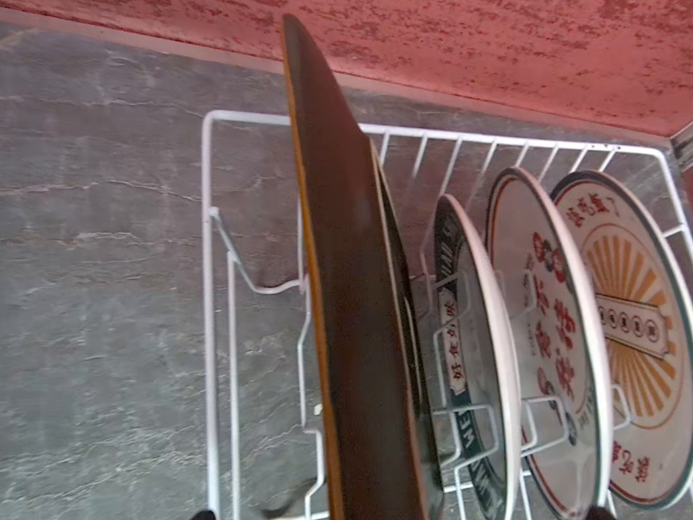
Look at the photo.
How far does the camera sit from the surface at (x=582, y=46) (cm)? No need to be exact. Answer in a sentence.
The z-distance from the camera to the surface at (x=582, y=46) is 41 centimeters.
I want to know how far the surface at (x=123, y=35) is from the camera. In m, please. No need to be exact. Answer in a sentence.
The surface at (x=123, y=35) has a depth from the camera of 0.39 meters.
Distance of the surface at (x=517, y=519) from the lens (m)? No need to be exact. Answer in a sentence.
The surface at (x=517, y=519) is at a depth of 0.29 meters.
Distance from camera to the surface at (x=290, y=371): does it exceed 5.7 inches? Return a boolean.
true
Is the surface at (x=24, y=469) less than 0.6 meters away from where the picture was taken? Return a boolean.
true
